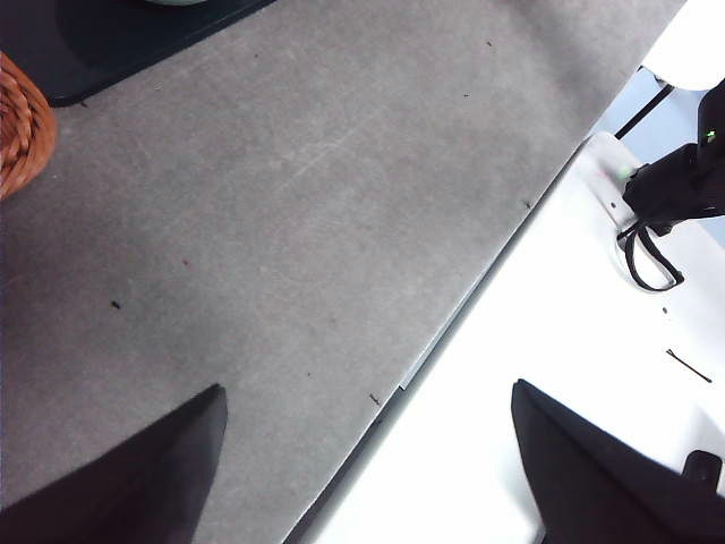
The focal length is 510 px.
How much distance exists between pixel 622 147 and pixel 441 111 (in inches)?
8.43

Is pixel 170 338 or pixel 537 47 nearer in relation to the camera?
pixel 170 338

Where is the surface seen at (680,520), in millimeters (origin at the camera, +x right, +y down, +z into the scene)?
(41, 33, 68)

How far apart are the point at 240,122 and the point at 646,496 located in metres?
0.323

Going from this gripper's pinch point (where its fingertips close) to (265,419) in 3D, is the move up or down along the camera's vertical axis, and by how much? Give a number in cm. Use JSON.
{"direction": "down", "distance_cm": 5.4}

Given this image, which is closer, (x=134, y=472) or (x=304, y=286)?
(x=134, y=472)

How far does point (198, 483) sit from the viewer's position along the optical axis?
4.16 inches

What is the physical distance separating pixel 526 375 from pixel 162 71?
324 millimetres

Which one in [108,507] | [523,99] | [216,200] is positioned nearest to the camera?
[108,507]

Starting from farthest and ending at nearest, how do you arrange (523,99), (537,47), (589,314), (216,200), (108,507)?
(537,47) → (523,99) → (589,314) → (216,200) → (108,507)

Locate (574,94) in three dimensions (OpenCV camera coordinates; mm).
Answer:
(201, -176, 511)

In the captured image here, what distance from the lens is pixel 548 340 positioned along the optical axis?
1.313ft

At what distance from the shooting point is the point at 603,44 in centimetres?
56.2

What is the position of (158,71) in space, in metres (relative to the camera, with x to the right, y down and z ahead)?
(-0.134, -0.127, 0.327)

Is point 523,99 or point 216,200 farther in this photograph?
point 523,99

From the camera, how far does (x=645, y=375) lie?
434 millimetres

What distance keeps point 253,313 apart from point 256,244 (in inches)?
1.74

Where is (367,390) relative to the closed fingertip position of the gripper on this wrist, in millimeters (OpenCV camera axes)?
(-3, 44, 200)

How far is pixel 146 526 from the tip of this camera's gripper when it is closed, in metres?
0.055

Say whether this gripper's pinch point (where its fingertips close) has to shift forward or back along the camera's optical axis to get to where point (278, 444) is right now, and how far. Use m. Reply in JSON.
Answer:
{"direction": "forward", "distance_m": 0.167}

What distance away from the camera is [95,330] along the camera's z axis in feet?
0.879

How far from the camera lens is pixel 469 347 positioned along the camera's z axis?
1.205ft

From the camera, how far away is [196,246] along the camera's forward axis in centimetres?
30.4

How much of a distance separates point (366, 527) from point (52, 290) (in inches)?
8.42

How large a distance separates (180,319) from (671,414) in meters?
0.398

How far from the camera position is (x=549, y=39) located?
0.521 metres

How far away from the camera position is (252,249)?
0.318m
